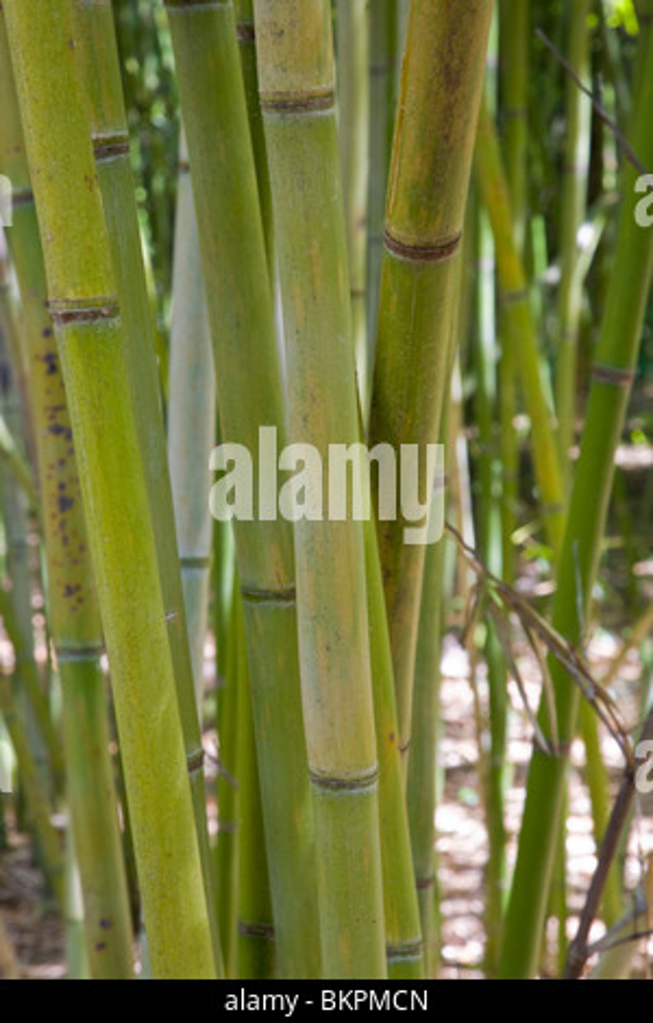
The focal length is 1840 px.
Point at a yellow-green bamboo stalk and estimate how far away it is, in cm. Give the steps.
Pixel: (190, 418)
Edge pixels: (181, 140), (199, 715)
Size in the image = sqrt((199 - 181)^2 + (715 - 140)^2) = 575 px
Physical size ≈ 57.4 cm
Distance from the camera = focal length * physical size / size in the image = 1840 * 57.4 / 575 = 183.7 cm
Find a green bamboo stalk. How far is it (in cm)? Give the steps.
Pixel: (495, 569)
Edge pixels: (482, 210), (495, 967)
Size in the image = sqrt((495 - 482)^2 + (967 - 210)^2) = 757 px
Physical size ≈ 123.6 cm
Distance from the camera = focal length * physical size / size in the image = 1840 * 123.6 / 757 = 300.4 cm
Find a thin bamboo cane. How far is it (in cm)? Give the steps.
Pixel: (142, 366)
Edge pixels: (96, 1), (214, 941)
Size in the image = sqrt((214 - 96)^2 + (941 - 1)^2) = 947 px
Physical size ≈ 79.1 cm
Distance from the camera = focal length * physical size / size in the image = 1840 * 79.1 / 947 = 153.7 cm
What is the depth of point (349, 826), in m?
1.46
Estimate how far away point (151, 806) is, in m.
1.43
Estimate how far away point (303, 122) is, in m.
1.37
